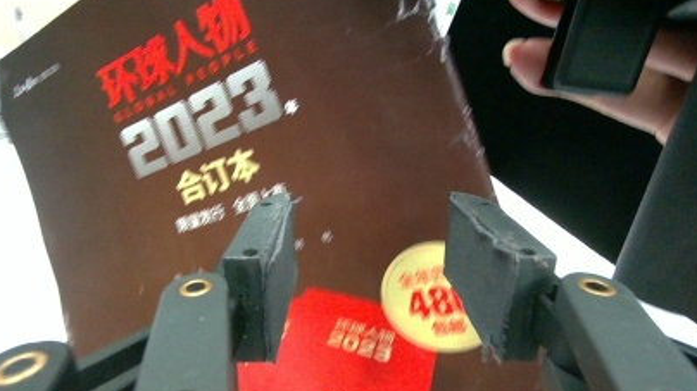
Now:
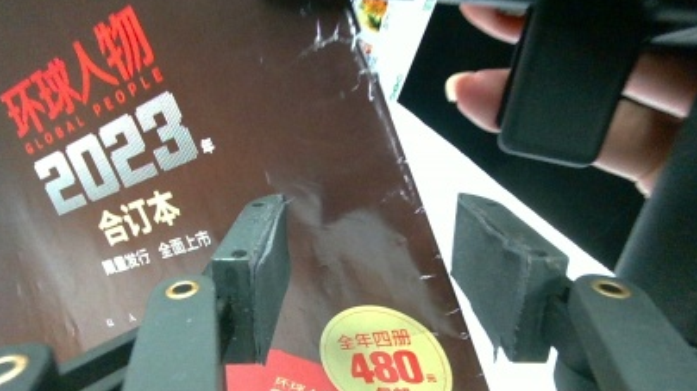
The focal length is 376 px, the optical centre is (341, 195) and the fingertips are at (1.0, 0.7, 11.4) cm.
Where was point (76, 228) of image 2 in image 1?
[155, 189]
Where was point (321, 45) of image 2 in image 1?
[402, 18]
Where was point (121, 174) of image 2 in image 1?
[205, 137]
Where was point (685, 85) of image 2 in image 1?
[691, 53]
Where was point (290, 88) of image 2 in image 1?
[372, 54]
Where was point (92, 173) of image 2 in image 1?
[176, 137]
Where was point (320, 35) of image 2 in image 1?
[402, 9]
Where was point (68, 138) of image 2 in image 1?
[157, 106]
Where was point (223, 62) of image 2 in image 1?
[314, 34]
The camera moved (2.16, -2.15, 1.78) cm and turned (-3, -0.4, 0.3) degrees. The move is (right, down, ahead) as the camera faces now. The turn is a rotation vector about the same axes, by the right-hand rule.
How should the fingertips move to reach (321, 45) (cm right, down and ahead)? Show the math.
Same point in image 1: (402, 18)
Lens distortion: small
Without the rotation = (402, 18) rotated by (3, 0.4, -0.3) degrees = (405, -7)
Shift in x = 405 - 321 = 84 px
Pixels from centre = 405 - 341 = 64 px
Depth = (focal length · move right - pixels from centre · move ahead) / shift = (376 · 2.16 - 64 · 1.78) / 84 = (812.16 - 113.92) / 84 = 698.24 / 84 = 8.3 cm
Right of the camera = (x - centre x) · depth / focal length = (321 - 341) · 8.3 / 376 = -0.4 cm
Down from the camera = (y - centre y) · depth / focal length = (45 - 195) · 8.3 / 376 = -3.3 cm
From the fingertips = (right, down, depth) - fingertips = (-0.4, -3.3, 8.3) - (1.0, 0.7, 11.4) = (-1.4, -4.0, -3.1) cm
Between the fingers? no
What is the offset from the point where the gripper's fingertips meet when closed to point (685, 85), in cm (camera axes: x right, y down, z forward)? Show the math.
Same point in image 1: (691, 53)
Lens distortion: small
Without the rotation = (691, 53) rotated by (3, 0.4, -0.3) degrees = (703, 27)
Shift in y = 27 - 85 = -58 px
Pixels from centre = 27 - 195 = -168 px
Depth = (focal length · move down - pixels from centre · move ahead) / shift = (376 · (-2.15) - (-168) · 1.78) / (-58) = (-808.4 - (-299.04)) / (-58) = -509.36 / (-58) = 8.8 cm
Right of the camera = (x - centre x) · depth / focal length = (685 - 341) · 8.8 / 376 = 8.1 cm
Down from the camera = (y - centre y) · depth / focal length = (85 - 195) · 8.8 / 376 = -2.6 cm
From the fingertips = (right, down, depth) - fingertips = (8.1, -2.6, 8.8) - (1.0, 0.7, 11.4) = (7.1, -3.3, -2.6) cm
Between the fingers? no
